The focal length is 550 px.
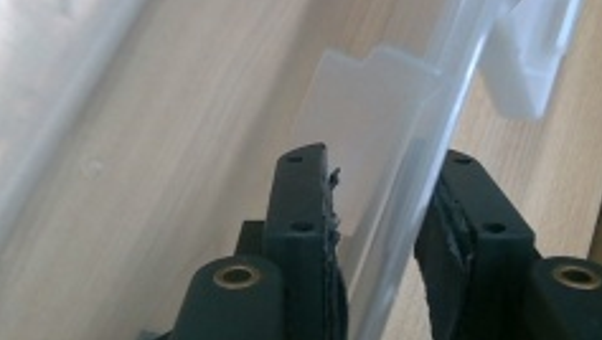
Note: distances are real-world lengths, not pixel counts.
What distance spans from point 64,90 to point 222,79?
5.0 centimetres

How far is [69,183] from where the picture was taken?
0.18 meters

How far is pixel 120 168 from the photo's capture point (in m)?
0.18

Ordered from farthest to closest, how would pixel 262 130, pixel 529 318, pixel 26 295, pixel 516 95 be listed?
pixel 262 130 → pixel 26 295 → pixel 516 95 → pixel 529 318

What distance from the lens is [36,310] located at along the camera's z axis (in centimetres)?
16.5

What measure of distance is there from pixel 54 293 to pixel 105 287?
1.4 cm

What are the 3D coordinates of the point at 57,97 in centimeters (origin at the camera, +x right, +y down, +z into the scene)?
(-7.7, -2.3, 18.1)

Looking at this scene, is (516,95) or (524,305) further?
(516,95)

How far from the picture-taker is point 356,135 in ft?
0.30

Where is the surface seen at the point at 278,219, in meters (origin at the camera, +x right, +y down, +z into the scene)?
(-0.003, 0.007, 0.079)

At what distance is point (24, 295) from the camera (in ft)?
0.54

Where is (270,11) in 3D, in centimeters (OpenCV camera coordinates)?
(-1.0, -5.6, 20.0)

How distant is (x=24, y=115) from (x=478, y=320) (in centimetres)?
15.6

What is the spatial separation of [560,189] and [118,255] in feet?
0.51

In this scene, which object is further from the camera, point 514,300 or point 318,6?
point 318,6

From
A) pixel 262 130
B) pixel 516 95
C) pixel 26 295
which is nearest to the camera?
pixel 516 95

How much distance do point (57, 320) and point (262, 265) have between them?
11.8 centimetres

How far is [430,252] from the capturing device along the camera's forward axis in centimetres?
9.0

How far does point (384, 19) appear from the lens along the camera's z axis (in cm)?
20.6

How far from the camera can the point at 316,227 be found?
3.00 inches

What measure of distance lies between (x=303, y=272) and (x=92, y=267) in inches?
4.54

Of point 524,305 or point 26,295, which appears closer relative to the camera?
point 524,305

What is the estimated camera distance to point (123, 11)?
0.630 ft
